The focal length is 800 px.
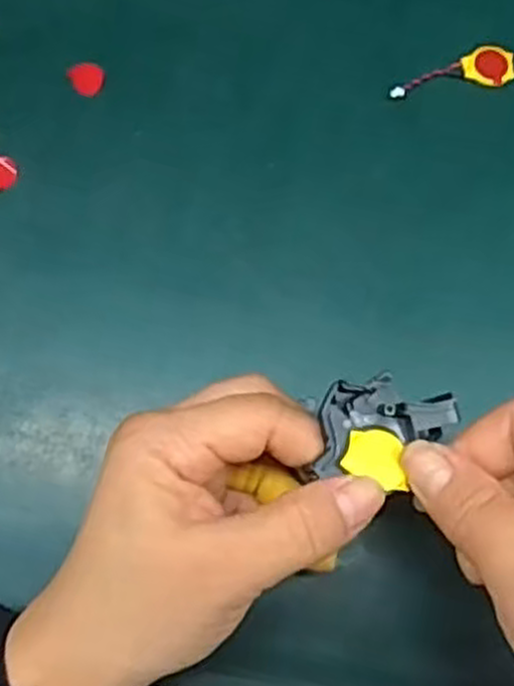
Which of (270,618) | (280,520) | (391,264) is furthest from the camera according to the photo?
(391,264)

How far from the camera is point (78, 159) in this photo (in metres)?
0.36

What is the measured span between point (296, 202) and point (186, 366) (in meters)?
0.09

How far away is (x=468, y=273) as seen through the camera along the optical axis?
0.36 meters

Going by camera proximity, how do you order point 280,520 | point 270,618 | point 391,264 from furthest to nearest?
1. point 391,264
2. point 270,618
3. point 280,520

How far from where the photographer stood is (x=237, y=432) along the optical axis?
26.3cm

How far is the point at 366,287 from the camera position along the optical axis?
0.35 metres

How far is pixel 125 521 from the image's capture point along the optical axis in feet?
0.82

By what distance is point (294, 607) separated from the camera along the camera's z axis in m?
0.33

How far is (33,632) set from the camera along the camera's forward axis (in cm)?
25.8

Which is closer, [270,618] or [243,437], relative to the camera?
[243,437]

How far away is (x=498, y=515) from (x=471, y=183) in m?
0.18

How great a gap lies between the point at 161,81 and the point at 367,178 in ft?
0.35

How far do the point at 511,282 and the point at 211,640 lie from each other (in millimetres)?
204

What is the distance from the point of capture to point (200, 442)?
259 millimetres

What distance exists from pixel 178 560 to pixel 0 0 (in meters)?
0.28

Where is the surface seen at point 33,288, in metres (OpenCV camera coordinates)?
(-0.099, -0.024, 0.352)

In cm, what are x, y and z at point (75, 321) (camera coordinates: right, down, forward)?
(-7.9, -0.9, 34.7)

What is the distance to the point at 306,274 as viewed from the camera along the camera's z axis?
35.4 centimetres

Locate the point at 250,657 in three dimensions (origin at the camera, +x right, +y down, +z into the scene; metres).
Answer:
(-0.003, 0.122, 0.317)

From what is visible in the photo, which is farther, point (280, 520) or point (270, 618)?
point (270, 618)

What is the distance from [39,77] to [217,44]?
8.5 centimetres

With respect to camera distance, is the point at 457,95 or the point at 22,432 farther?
the point at 457,95
